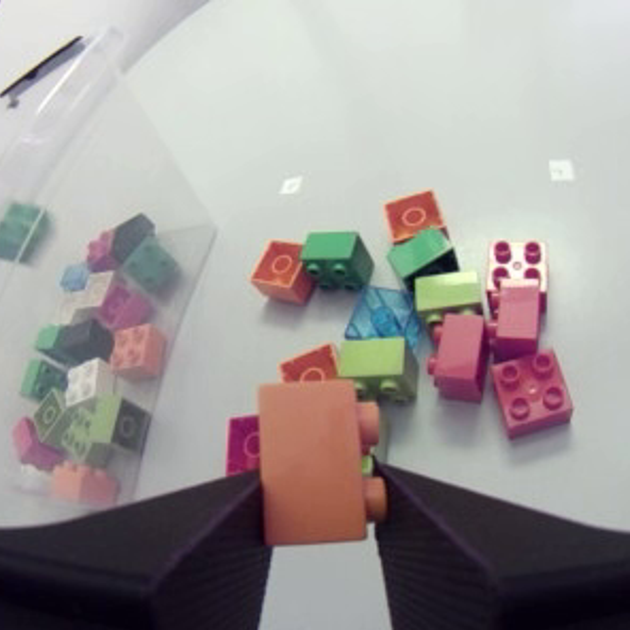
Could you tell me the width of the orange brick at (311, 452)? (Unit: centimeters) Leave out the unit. 1.8
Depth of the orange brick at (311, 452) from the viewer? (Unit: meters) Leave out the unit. 0.088
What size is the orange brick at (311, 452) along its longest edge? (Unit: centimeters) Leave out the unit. 3.1
